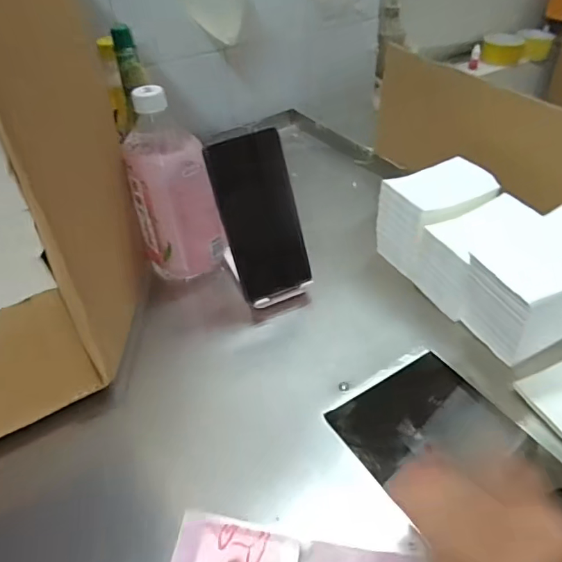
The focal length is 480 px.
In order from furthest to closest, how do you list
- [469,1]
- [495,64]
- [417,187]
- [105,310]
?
[469,1], [495,64], [417,187], [105,310]

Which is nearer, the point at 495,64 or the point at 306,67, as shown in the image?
the point at 306,67

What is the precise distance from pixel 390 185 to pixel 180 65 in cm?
40.7

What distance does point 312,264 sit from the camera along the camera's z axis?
55.3 cm

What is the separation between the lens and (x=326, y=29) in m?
0.788

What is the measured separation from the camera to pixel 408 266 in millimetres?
514

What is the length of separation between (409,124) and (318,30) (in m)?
0.286

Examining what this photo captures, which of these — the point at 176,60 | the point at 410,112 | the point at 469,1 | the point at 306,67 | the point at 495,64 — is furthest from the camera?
the point at 469,1

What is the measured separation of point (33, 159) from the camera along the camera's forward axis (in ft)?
1.011

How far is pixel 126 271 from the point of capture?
0.454m

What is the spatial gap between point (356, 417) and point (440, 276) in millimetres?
178

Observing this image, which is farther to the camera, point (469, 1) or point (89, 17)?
point (469, 1)

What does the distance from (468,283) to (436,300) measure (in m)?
0.062

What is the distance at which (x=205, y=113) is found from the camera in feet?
2.492

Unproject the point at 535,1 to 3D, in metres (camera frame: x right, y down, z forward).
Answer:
(0.742, -0.815, 1.392)

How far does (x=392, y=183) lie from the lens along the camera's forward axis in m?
0.491

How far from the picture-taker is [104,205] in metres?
0.401

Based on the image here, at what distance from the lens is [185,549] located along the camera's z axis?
319 mm

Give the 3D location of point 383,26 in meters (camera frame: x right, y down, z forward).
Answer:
(0.207, -0.516, 0.968)

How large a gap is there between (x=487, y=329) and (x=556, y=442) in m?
0.107

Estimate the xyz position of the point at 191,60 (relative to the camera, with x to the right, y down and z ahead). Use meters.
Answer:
(-0.134, -0.329, 0.714)

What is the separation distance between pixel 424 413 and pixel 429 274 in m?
0.162

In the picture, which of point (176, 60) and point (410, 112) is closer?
point (410, 112)
